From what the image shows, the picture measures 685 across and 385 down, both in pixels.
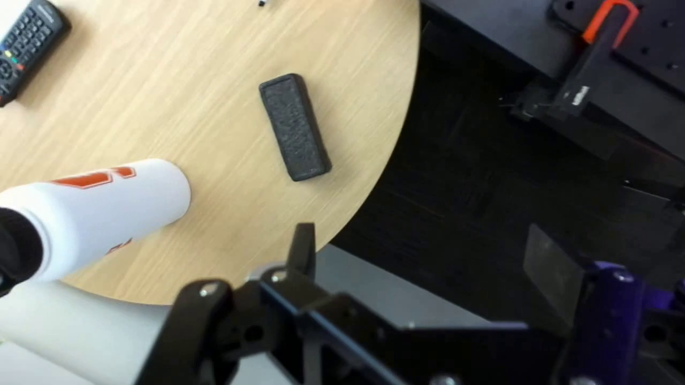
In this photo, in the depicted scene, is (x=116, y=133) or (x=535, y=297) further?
(x=535, y=297)

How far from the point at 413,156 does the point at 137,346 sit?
38.12 inches

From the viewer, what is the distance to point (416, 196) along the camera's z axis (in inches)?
52.06

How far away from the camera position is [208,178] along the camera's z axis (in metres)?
0.521

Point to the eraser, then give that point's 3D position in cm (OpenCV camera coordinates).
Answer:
(296, 126), at (-5.8, -7.9, 46.3)

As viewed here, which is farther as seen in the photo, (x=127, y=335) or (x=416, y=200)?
(x=416, y=200)

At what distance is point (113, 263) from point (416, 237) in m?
0.978

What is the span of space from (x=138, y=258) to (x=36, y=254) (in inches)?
10.26

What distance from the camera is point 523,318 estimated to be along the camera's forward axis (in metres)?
1.367

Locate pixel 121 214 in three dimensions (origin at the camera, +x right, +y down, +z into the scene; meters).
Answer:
(-0.227, 0.020, 0.398)

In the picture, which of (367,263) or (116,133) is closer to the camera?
(116,133)

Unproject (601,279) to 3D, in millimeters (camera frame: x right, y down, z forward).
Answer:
(74, 25, 114)

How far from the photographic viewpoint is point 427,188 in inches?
51.64

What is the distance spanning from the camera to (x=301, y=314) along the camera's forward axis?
0.309 feet

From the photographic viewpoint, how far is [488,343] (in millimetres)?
90

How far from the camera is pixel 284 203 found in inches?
20.42

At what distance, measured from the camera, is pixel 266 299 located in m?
0.110

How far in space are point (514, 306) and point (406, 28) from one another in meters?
1.197
